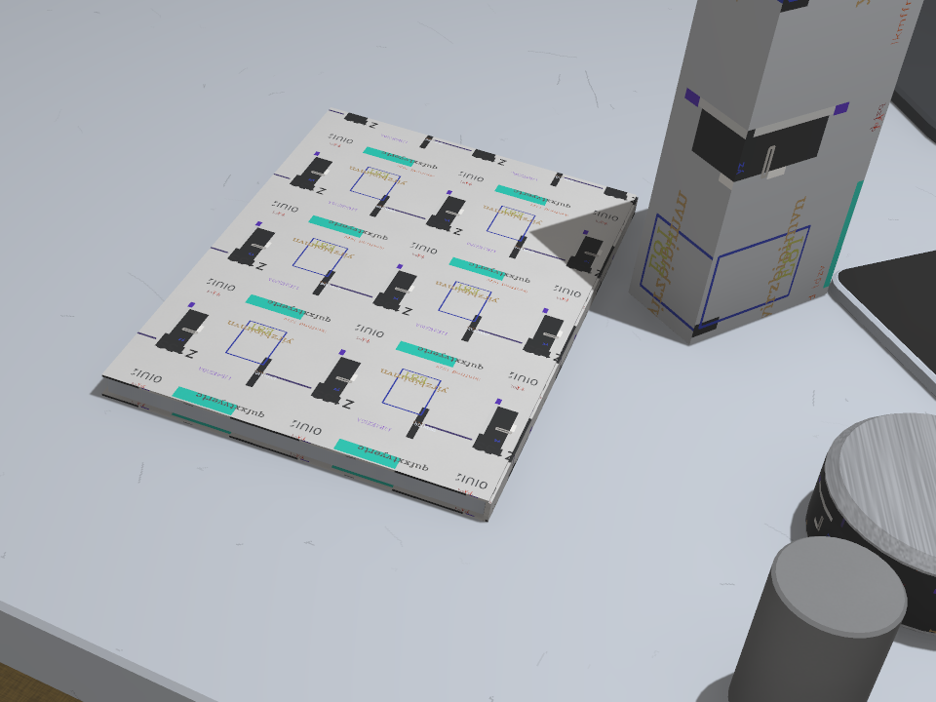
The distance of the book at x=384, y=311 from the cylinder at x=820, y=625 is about 9.4 inches.
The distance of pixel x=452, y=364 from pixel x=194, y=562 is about 5.3 inches.
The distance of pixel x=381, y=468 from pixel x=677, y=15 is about 16.9 inches.
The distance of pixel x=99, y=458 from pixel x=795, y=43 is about 11.5 inches.
